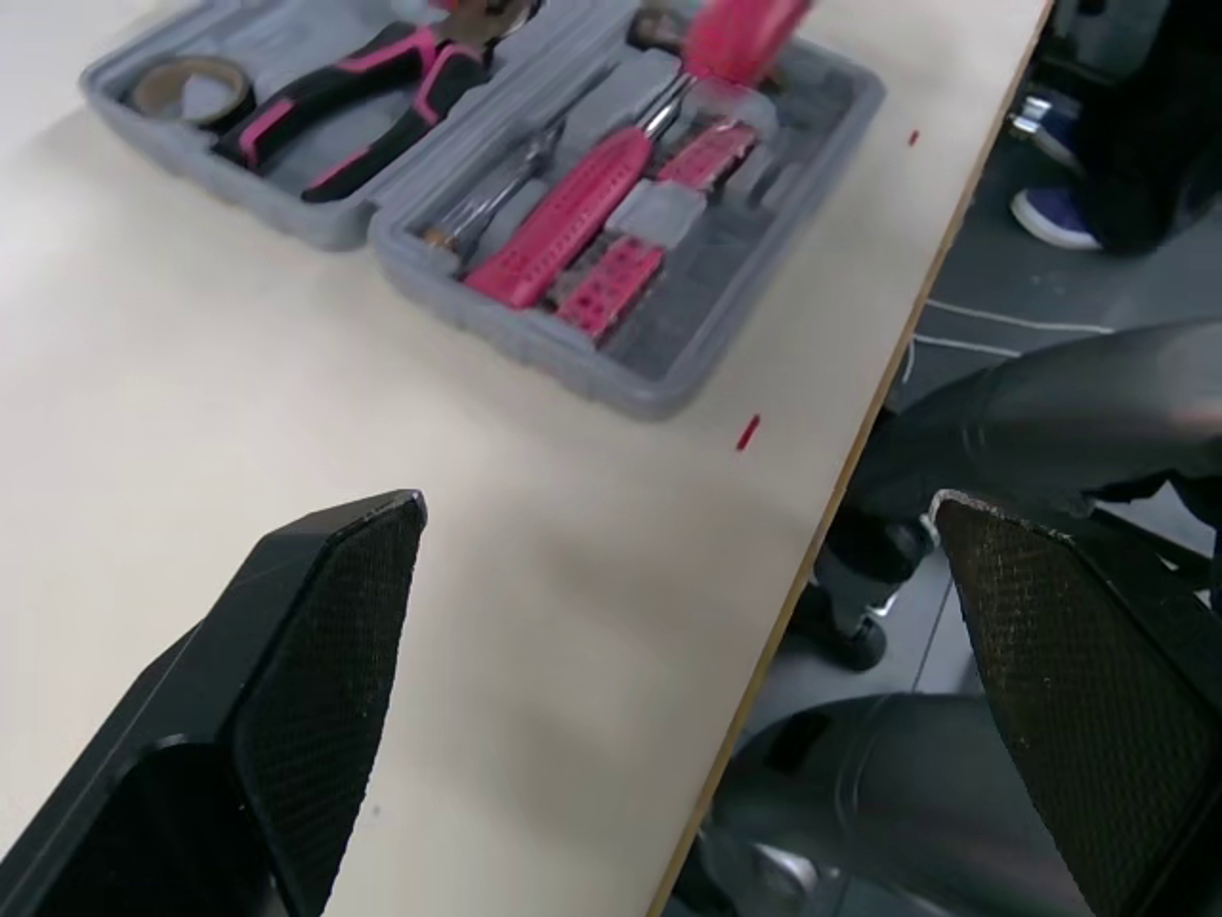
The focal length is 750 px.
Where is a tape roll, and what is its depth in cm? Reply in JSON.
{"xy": [159, 90], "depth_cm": 26.5}
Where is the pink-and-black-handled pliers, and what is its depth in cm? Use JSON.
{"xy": [443, 58], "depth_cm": 28.7}
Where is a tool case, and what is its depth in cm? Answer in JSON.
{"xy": [569, 65], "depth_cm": 29.6}
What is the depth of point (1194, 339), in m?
0.397
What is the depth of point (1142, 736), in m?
0.064
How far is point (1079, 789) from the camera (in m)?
0.072
